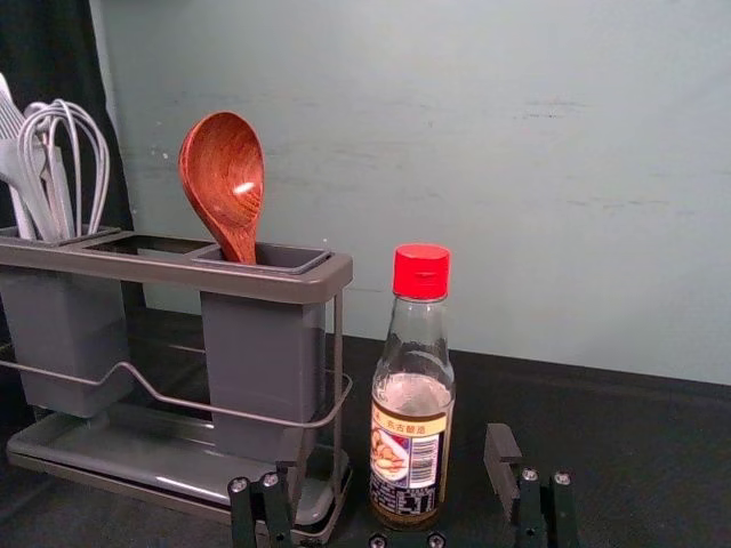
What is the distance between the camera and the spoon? 26.0 centimetres.
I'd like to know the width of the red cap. 2.7 centimetres.
